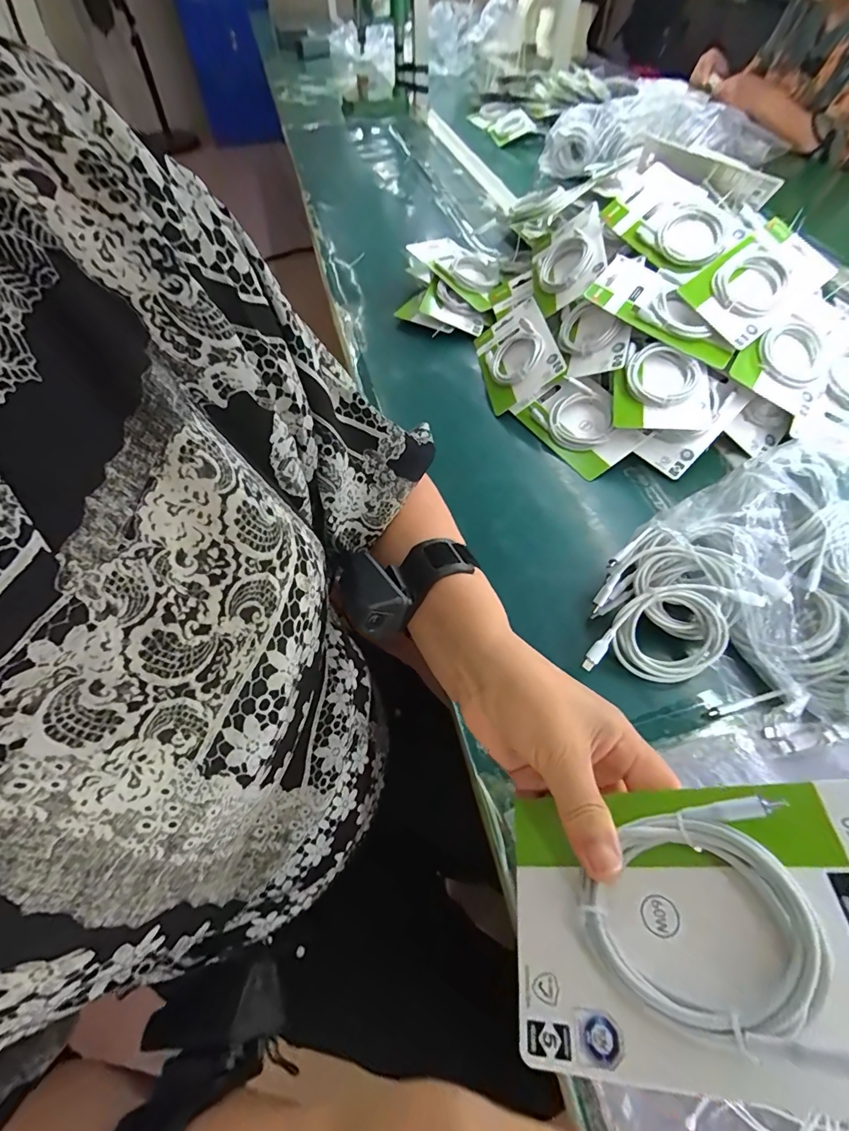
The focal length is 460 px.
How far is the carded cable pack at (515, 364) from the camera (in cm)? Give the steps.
Edge pixels: (497, 321), (536, 399)
Physical span ≈ 11.8 cm
Span in pixels = √((536 − 497)² + (399 − 321)²) = 87 px
Distance = focal length × physical span / span in pixels = 460 × 11.8 / 87 = 62.4 cm
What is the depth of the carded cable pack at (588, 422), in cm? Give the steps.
Edge pixels: (548, 389), (620, 461)
Physical span ≈ 12.5 cm
Span in pixels = √((620 − 548)² + (461 − 389)²) = 102 px
Distance = focal length × physical span / span in pixels = 460 × 12.5 / 102 = 56.4 cm
